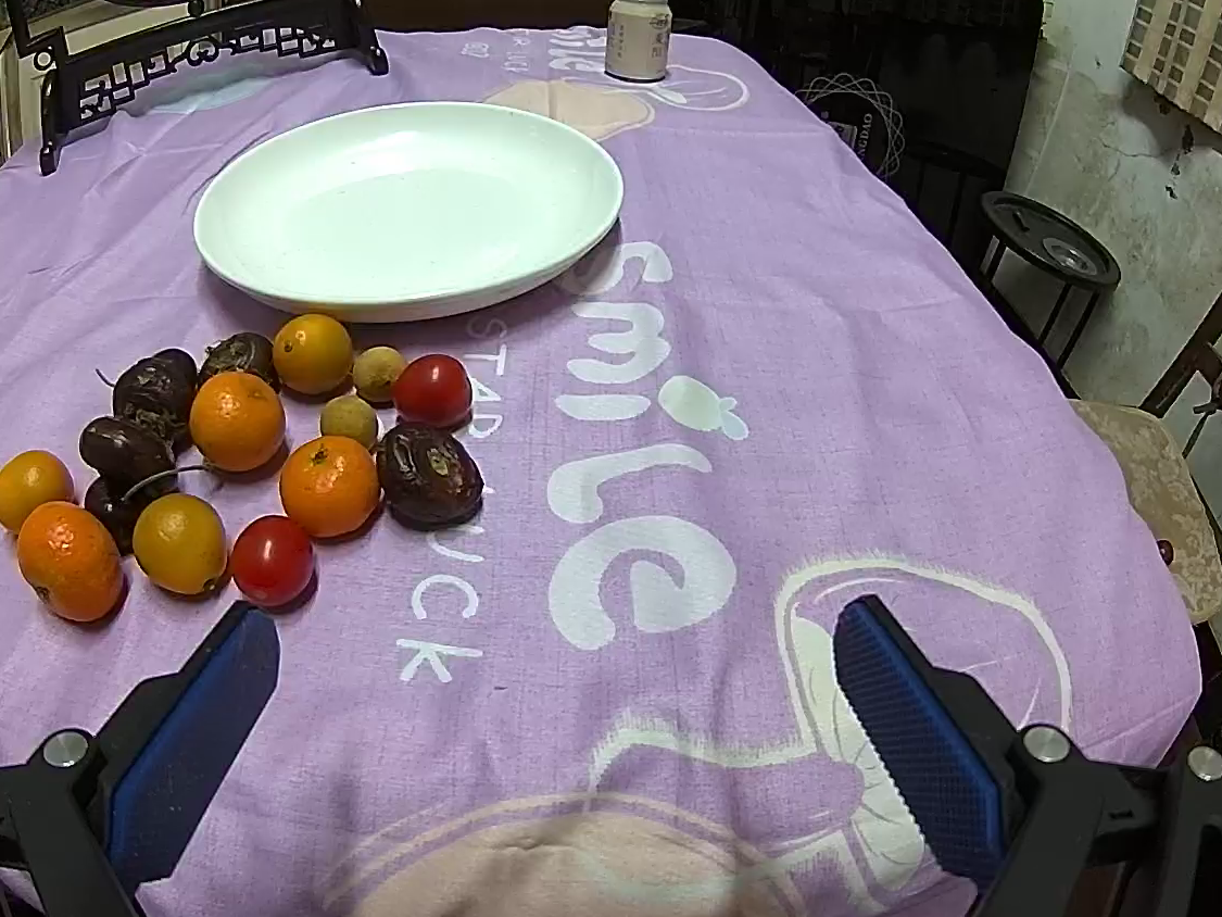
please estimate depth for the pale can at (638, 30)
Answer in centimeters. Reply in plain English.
From the viewpoint of this photo, the pale can at (638, 30) is 58.5 cm away.
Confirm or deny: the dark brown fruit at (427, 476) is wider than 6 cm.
No.
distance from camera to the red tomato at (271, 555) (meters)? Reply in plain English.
In camera coordinates, the red tomato at (271, 555) has a depth of 0.206 m.
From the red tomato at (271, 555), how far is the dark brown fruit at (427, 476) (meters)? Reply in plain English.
The segment joining the red tomato at (271, 555) and the dark brown fruit at (427, 476) has a length of 0.062 m.
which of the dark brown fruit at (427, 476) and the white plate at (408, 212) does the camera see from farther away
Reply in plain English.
Of the dark brown fruit at (427, 476) and the white plate at (408, 212), the one sitting further away is the white plate.
